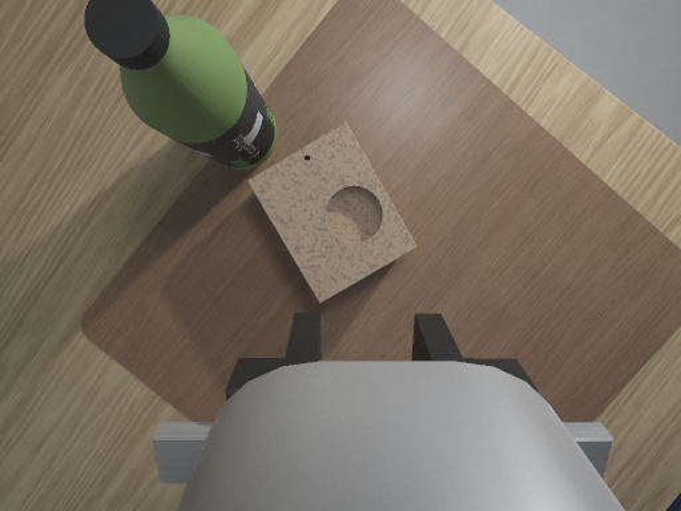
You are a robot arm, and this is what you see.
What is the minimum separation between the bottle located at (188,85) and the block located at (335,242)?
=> about 1.6 centimetres
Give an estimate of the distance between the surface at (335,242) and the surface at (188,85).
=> about 16.7 centimetres
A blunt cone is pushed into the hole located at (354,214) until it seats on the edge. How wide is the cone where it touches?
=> about 4.6 centimetres
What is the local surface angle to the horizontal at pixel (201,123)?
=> about 65°
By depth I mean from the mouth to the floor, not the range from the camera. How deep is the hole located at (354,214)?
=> about 1.1 centimetres
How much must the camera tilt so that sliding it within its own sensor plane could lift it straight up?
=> about 86°
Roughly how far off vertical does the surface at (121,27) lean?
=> about 90°
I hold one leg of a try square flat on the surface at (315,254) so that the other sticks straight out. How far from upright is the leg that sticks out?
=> about 0°
